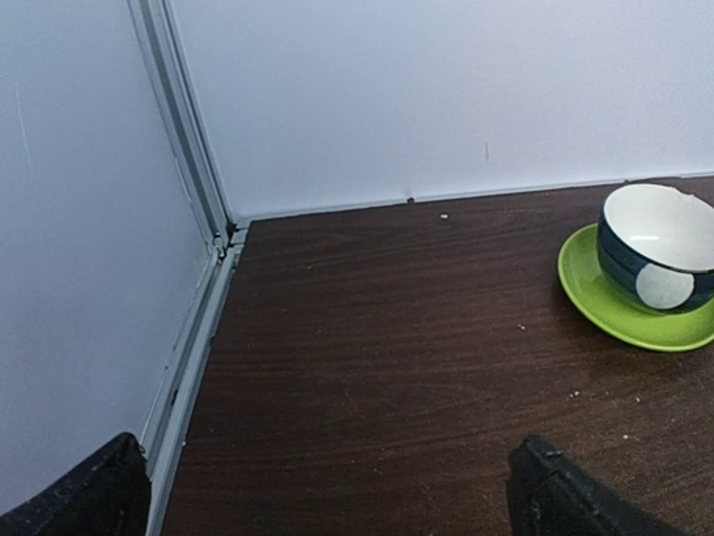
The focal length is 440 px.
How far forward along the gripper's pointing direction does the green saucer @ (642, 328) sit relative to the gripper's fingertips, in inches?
5.6 in
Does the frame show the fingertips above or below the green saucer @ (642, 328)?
below
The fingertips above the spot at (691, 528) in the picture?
yes
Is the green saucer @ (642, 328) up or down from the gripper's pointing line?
down
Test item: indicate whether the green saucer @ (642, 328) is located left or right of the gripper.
right
